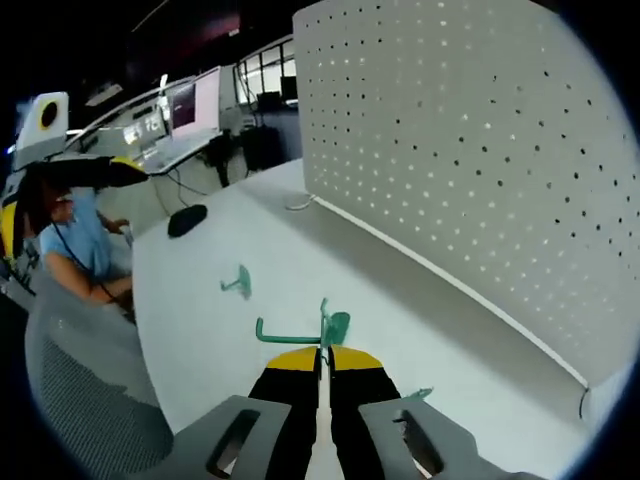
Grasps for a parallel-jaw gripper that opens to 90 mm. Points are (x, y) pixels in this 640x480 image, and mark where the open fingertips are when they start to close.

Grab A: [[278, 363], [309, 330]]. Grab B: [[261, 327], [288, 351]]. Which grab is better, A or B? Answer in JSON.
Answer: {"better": "A", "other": "finger_hits_object"}

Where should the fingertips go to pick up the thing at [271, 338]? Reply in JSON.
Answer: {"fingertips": [[244, 313], [312, 367]]}

